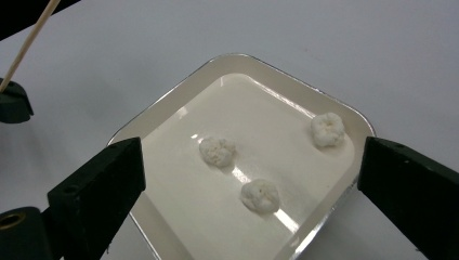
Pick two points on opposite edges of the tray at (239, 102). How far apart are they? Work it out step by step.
Physical size ~ 15.6 cm
Edge pixels: (146, 240), (332, 97)
Apparent size = sqrt((332 - 146)**2 + (240 - 97)**2) = 235 px
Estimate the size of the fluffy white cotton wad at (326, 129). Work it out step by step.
Physical size ~ 2.0 cm
Edge pixels: (312, 132), (343, 127)
Apparent size = sqrt((343 - 312)**2 + (132 - 127)**2) = 31 px
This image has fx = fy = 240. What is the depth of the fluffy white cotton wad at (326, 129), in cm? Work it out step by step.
Distance from the camera = focal length * physical size / apparent size = 240 * 2.0 / 31 = 15.5 cm
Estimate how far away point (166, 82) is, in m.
0.236
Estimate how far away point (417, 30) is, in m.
0.209
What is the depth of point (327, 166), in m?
0.154
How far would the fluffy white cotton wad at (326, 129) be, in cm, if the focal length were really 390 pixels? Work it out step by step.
Distance from the camera = focal length * physical size / apparent size = 390 * 2.0 / 31 = 25.2 cm
